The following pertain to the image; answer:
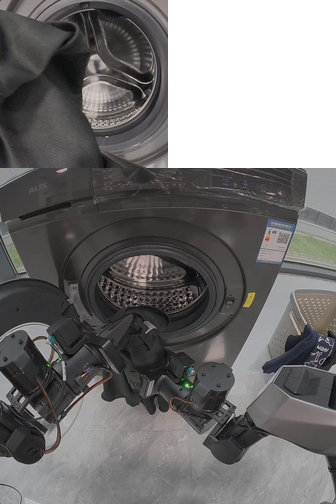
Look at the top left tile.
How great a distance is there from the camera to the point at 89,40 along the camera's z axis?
437 mm

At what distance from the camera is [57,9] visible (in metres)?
0.16

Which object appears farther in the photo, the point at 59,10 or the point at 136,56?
the point at 136,56

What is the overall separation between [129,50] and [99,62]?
0.13 m

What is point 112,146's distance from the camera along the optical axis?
21.9cm

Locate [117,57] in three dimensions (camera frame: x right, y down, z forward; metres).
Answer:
(0.138, -0.104, 0.440)

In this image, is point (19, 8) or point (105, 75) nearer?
point (19, 8)

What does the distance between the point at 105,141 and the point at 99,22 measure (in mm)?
419

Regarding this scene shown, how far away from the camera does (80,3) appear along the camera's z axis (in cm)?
15.1

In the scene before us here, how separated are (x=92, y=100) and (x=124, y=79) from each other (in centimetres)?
17.4

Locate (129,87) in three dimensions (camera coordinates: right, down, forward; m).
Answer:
(0.198, 0.013, 0.473)

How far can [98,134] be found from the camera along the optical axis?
0.28 m

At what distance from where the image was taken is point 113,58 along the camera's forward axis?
1.436ft

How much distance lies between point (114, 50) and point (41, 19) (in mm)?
333

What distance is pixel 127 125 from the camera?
262 mm

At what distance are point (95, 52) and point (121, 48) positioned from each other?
0.11m

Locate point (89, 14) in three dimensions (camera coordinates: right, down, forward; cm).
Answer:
(4.0, -28.5, 41.4)

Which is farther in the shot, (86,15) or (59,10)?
(86,15)

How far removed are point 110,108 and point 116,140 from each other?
0.891ft

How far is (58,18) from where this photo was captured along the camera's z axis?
0.19 metres

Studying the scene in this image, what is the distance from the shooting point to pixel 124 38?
42.6cm
